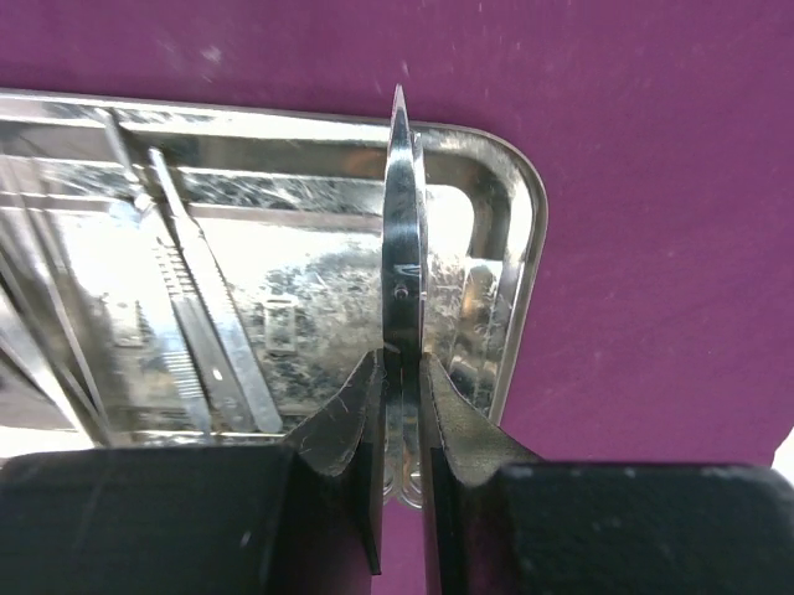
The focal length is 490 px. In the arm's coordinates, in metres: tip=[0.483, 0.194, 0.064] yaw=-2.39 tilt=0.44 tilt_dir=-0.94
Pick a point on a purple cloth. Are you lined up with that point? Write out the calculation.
Purple cloth: pixel (646, 108)
Spot straight below the gripper: (396, 300)
Offset right in the image ≈ 0.085 m
Offset up in the image ≈ 0.070 m
Image right, in the arm's axes = (cos(yaw), sin(yaw)) = (cos(-2.39), sin(-2.39)) = (-0.731, -0.683)
Image up, in the arm's axes = (-sin(yaw), cos(yaw)) = (0.683, -0.731)
Move = offset right × image right + offset up × image up = 0.085 × (-0.731, -0.683) + 0.070 × (0.683, -0.731) = (-0.014, -0.109) m
New position = tip + move = (0.483, 0.194) + (-0.014, -0.109) = (0.469, 0.085) m
Distance to move = √((-0.014)² + (-0.109)²) = 0.110 m
Lined up (within 0.02 m)? 0.110 ≥ 0.02, so no
